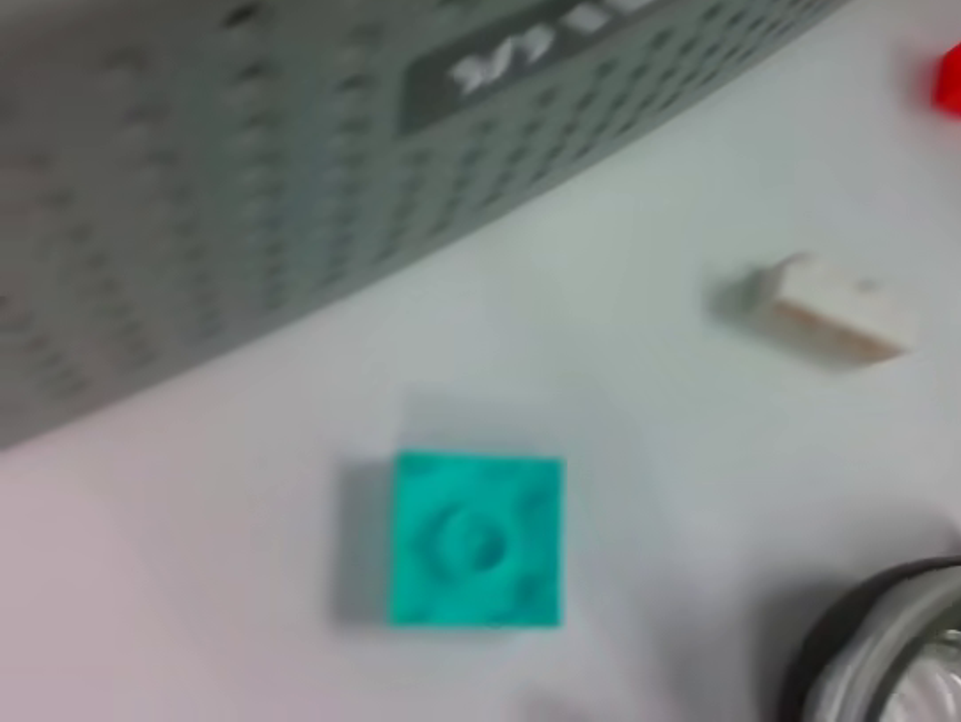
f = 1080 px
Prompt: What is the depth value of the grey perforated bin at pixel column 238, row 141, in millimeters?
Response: 105 millimeters

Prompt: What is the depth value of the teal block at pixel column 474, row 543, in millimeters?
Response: 201 millimeters

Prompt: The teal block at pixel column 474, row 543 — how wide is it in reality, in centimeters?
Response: 3.1 centimeters

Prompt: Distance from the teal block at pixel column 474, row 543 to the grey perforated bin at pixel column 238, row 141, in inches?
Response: 4.5 inches

